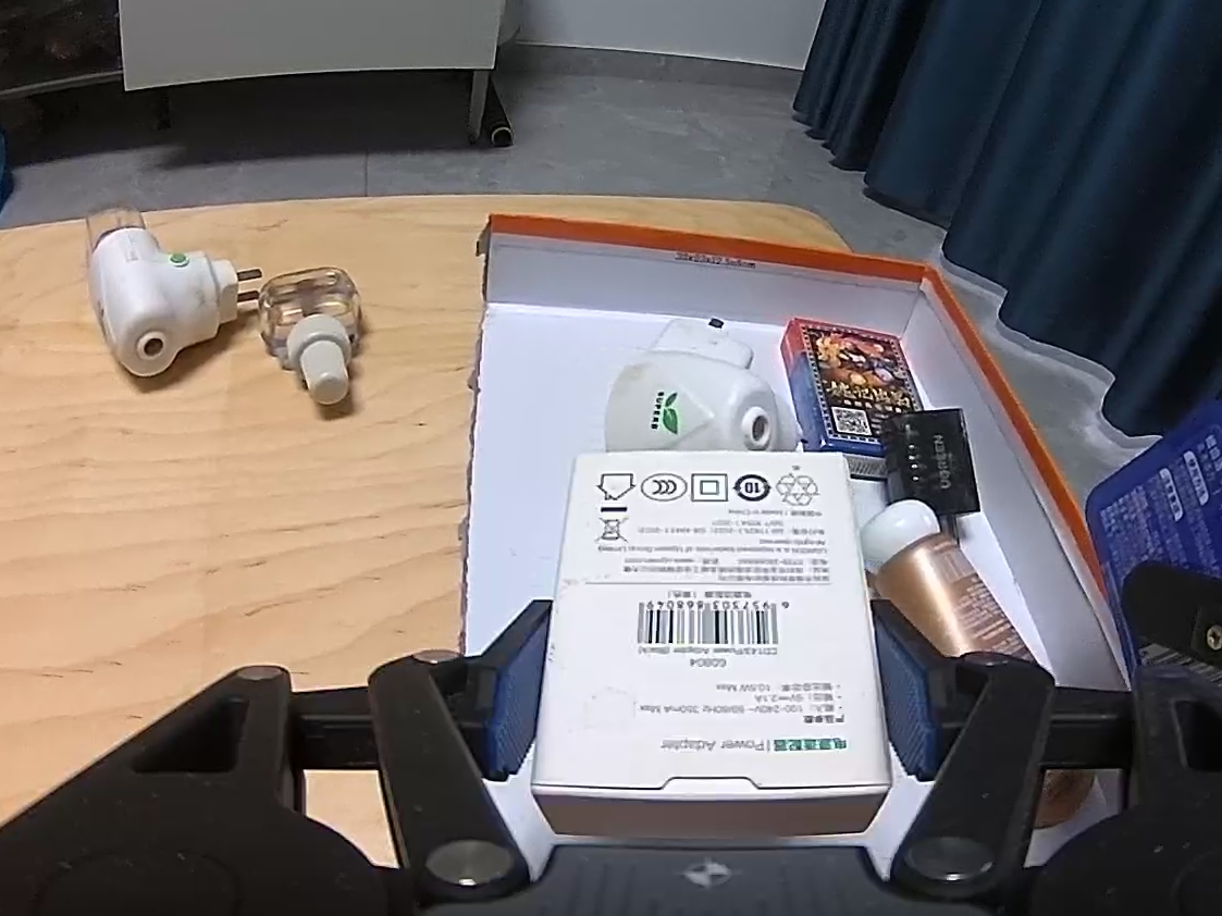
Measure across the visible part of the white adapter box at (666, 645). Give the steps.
Physical size ≈ 5.6 cm
Edge pixels: (548, 645), (874, 645)
Size in pixels = 874 - 548 = 326 px
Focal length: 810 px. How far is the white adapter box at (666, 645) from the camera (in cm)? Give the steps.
Depth = focal length · physical size / size in pixels = 810 · 5.6 / 326 = 13.9 cm
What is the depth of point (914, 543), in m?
0.29
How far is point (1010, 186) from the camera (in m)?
1.25
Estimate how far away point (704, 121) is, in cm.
162.5
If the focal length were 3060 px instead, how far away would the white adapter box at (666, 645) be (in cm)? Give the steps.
Depth = focal length · physical size / size in pixels = 3060 · 5.6 / 326 = 52.6 cm
